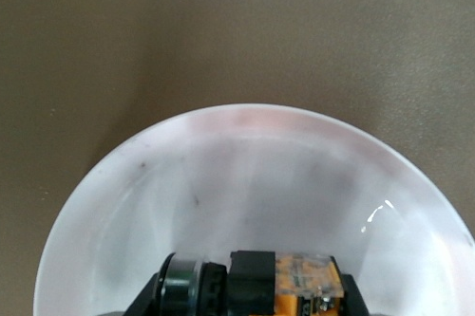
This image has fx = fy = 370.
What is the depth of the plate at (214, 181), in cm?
14.6
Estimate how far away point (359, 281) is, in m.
0.15
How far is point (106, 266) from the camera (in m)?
0.17
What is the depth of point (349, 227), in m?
0.15
